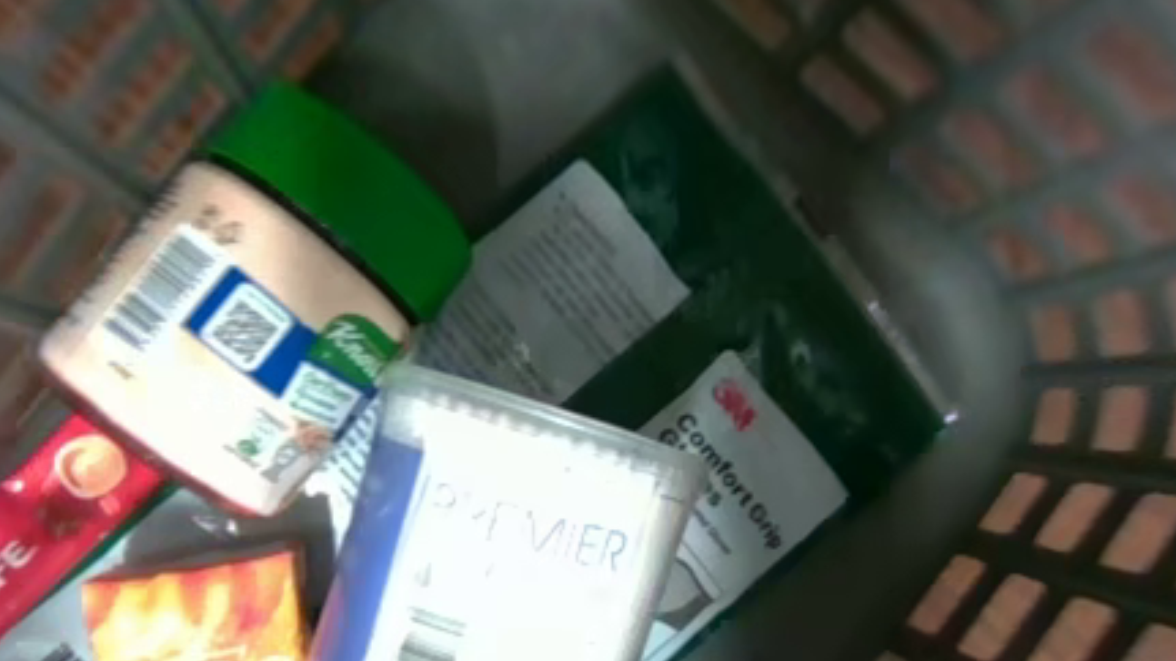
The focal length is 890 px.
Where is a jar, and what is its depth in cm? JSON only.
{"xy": [222, 350], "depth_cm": 18.2}
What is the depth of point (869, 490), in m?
0.27
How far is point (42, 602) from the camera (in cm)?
23.8
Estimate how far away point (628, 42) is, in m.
0.25
